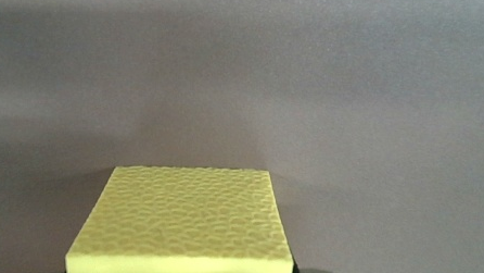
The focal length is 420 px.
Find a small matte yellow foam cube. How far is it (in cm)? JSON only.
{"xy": [180, 259], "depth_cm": 10.3}
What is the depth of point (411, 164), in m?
0.164
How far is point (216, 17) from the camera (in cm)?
15.1
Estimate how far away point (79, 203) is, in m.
0.170
